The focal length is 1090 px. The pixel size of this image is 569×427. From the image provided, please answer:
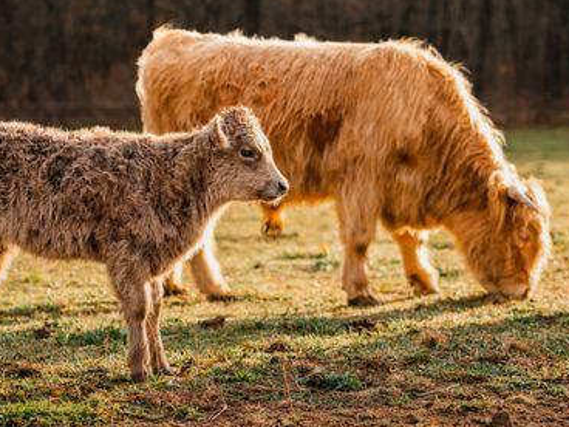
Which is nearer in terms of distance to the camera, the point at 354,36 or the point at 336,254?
the point at 336,254

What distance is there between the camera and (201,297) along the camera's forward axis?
1132 centimetres

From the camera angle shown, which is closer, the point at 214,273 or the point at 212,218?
the point at 212,218

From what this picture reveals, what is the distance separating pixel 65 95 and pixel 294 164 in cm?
2750

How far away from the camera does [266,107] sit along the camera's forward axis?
1132cm

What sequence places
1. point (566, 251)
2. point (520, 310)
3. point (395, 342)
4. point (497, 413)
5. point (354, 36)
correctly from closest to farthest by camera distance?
point (497, 413), point (395, 342), point (520, 310), point (566, 251), point (354, 36)

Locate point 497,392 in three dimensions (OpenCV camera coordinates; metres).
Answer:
(1.43, 1.20, 7.49)

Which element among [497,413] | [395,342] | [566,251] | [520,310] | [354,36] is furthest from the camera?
[354,36]

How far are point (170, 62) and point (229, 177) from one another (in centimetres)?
443

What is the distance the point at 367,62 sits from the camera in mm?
11325

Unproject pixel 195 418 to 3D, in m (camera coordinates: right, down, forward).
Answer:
(-0.54, 1.24, 6.65)

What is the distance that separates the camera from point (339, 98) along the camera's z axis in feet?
37.1

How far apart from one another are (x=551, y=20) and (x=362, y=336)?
120 ft

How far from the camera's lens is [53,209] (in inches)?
289

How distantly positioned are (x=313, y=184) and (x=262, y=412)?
4.86 metres

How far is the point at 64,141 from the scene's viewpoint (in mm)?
7630

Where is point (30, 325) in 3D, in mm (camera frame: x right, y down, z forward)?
(-2251, 994, 9590)

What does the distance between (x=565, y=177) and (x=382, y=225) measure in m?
13.1

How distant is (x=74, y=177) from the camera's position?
7.38m

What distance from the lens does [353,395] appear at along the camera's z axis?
7.29 metres

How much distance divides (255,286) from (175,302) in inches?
53.0

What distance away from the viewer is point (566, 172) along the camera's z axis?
965 inches

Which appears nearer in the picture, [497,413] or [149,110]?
[497,413]
